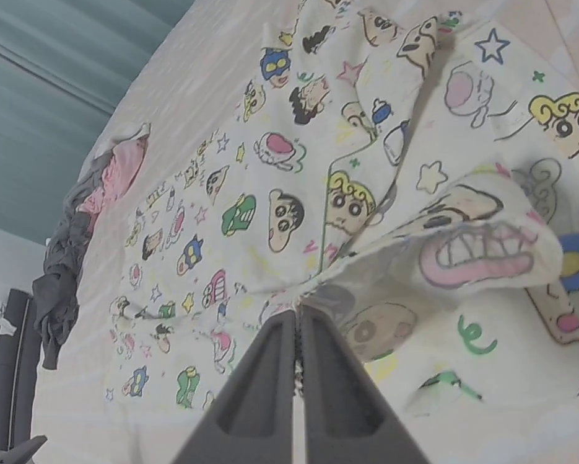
The point at (125, 31) — depth? In cm, please. No need to be exact.
around 126 centimeters
Pick the nearer of the point at (118, 126) and the point at (194, 17).
the point at (194, 17)
Need the camera-distance difference: the point at (205, 17) minus the point at (526, 15). In cm, please. No need to be exact.
around 61 centimeters
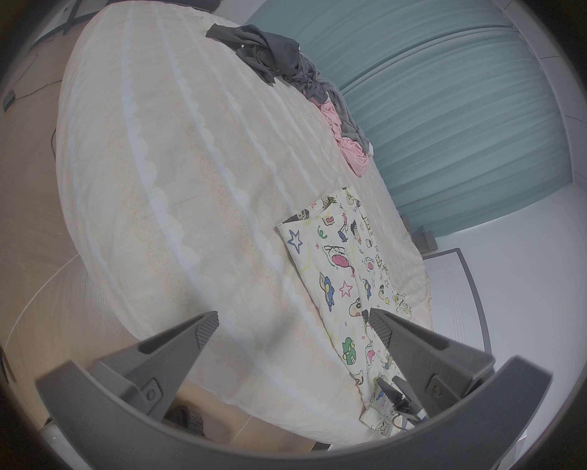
The point at (375, 134) — depth? In cm, please. No need to be exact.
around 121 centimeters
Pick the nearer of the point at (329, 220) and the point at (217, 198).
the point at (217, 198)
Need the camera-distance difference: the point at (223, 187) minus the point at (174, 285). In cm, please. No need to be exact.
around 5 centimeters
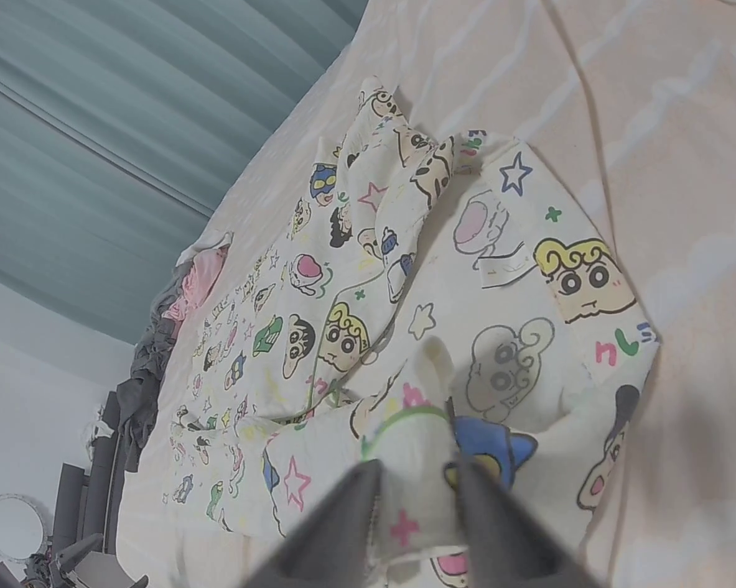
The point at (175, 176) — depth? In cm, please. No need to be exact.
around 155 centimeters
Pick the nearer of the point at (287, 55) and the point at (119, 399).
the point at (119, 399)
Need the camera-distance difference: the point at (252, 358) minus the point at (471, 99). In cm, please. No need to be exact.
around 8 centimeters
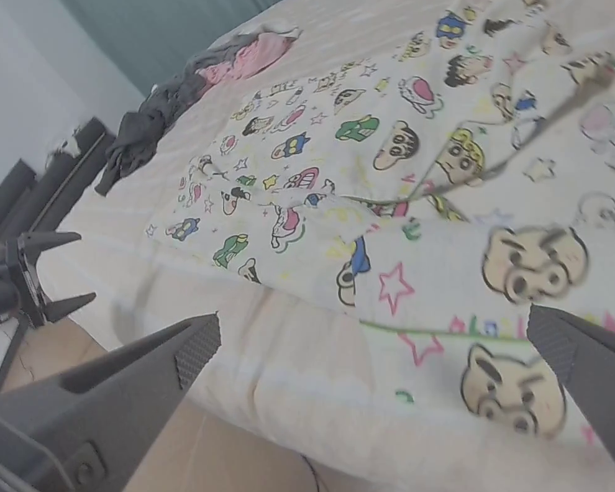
The point at (492, 400) — depth? In cm, please. No need to be exact.
around 15 centimeters
Pick the nearer of the point at (125, 133) and the point at (156, 297).
the point at (156, 297)
